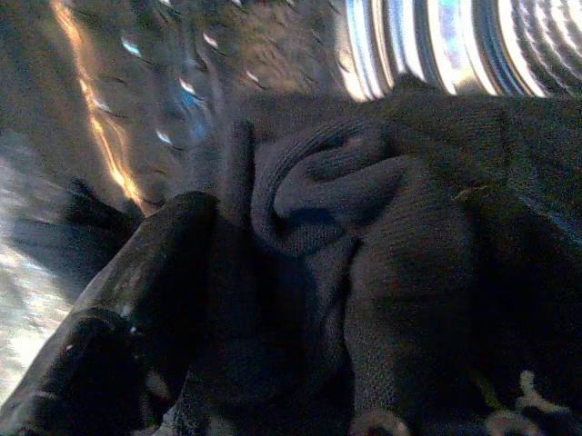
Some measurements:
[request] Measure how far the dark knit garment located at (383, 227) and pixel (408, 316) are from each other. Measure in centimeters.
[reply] 2 cm
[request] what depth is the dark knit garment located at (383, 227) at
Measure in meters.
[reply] 0.07 m
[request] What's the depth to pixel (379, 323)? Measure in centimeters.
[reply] 7 cm
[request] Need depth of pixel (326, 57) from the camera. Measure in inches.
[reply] 16 in
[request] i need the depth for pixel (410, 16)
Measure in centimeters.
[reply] 39 cm
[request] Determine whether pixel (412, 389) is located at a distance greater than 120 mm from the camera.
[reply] no
